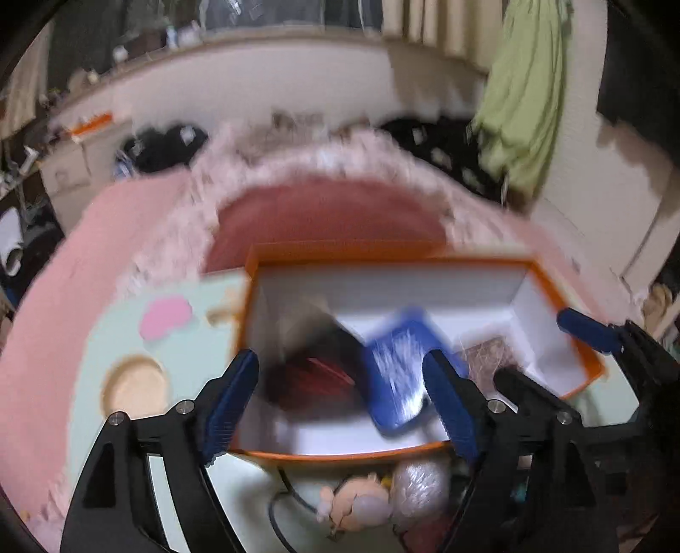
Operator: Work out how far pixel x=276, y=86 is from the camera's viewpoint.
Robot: Around 89.2 centimeters.
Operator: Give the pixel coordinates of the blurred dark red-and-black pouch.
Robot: x=315, y=362
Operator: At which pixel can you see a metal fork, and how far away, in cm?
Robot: I can't see the metal fork here.
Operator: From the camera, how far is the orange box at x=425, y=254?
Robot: About 18.0 centimeters.
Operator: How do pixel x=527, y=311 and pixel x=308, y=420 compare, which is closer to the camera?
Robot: Should be pixel x=308, y=420.
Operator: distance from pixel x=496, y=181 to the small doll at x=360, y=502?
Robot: Approximately 113.1 centimeters.
